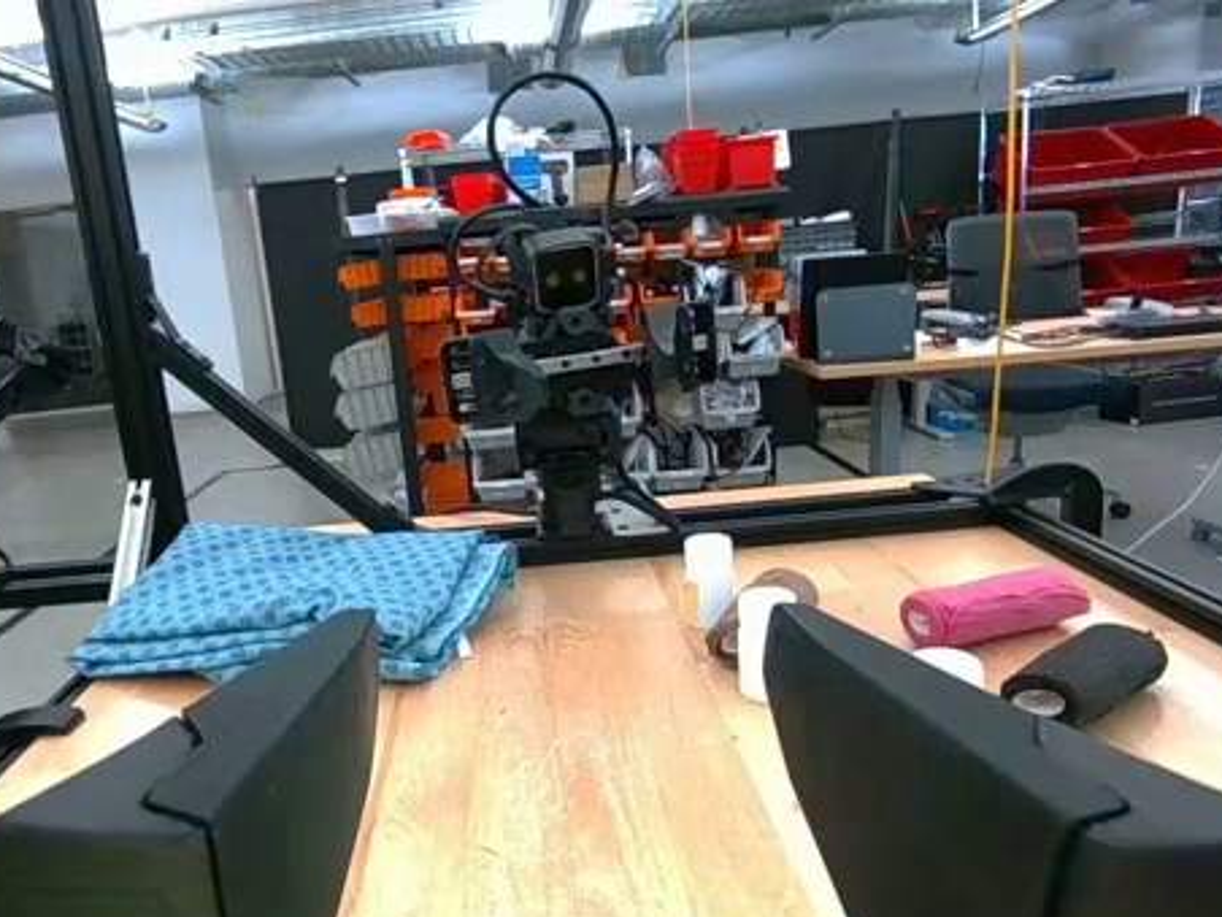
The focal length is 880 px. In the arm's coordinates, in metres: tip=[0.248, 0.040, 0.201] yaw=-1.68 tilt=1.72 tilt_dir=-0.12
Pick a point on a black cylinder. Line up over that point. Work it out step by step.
Black cylinder: at (1077, 669)
Where the gripper would land: below the picture
Error right in the picture ≈ 0.268 m
Error up in the picture ≈ 0.304 m
Picture right, in the arm's axes = (cos(yaw), sin(yaw)) = (cos(-1.68), sin(-1.68)) = (-0.109, -0.994)
Picture up, in the arm's axes = (-sin(yaw), cos(yaw)) = (0.994, -0.109)
Move = error right × picture right + error up × picture up = 0.268 × (-0.109, -0.994) + 0.304 × (0.994, -0.109) = (0.273, -0.300) m
Goal = tip + move = (0.248, 0.040) + (0.273, -0.300) = (0.521, -0.260) m
Length of the move = √(0.273² + (-0.300)²) = 0.406 m
Lined up before moving (within 0.02 m)? 0.406 ≥ 0.02, so no
